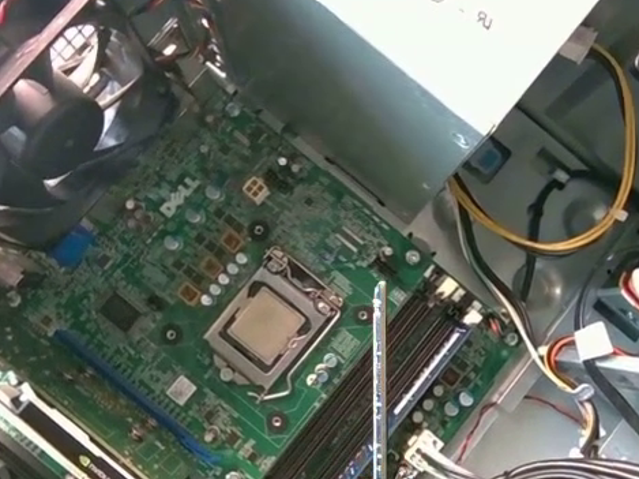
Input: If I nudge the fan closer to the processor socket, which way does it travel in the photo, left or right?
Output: right
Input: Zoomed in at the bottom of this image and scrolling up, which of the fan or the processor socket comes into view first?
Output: the processor socket
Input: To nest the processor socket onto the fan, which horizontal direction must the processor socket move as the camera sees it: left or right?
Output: left
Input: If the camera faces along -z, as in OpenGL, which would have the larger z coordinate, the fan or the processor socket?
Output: the fan
